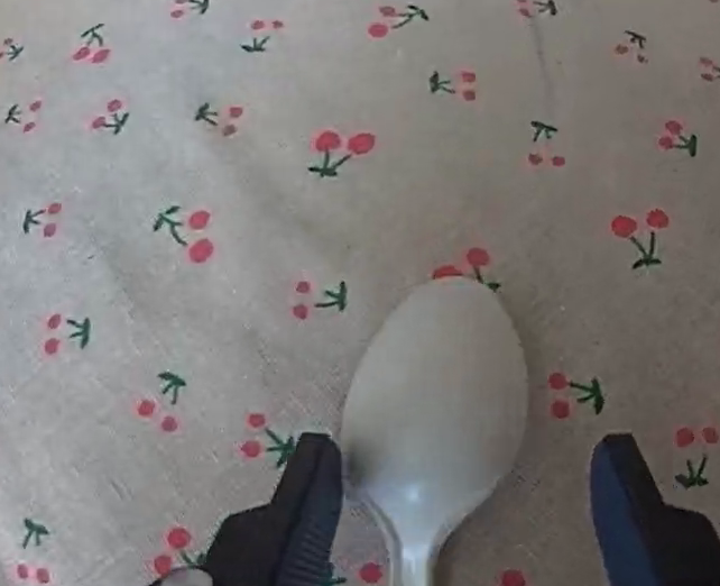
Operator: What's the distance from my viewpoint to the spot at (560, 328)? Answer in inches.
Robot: Around 6 in.
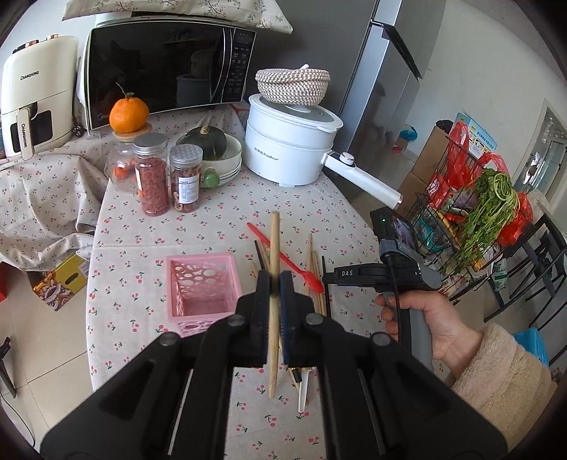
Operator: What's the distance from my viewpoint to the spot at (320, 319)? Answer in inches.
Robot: Around 3 in.
